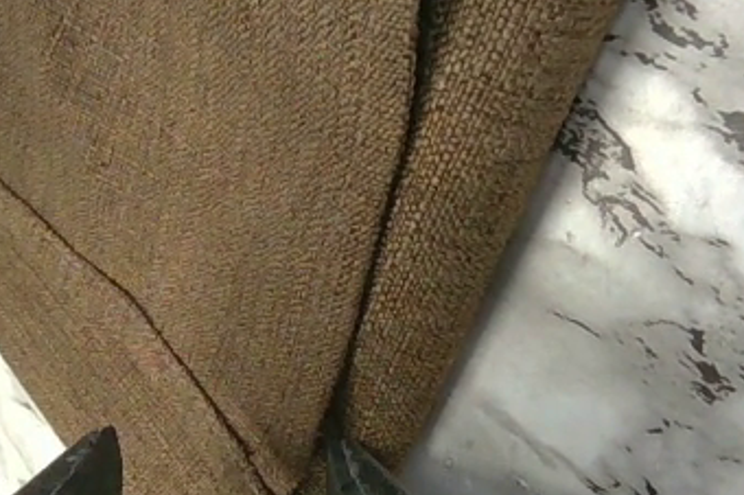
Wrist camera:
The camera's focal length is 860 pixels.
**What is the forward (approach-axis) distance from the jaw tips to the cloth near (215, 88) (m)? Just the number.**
0.043

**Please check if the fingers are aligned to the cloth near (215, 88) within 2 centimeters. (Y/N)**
N

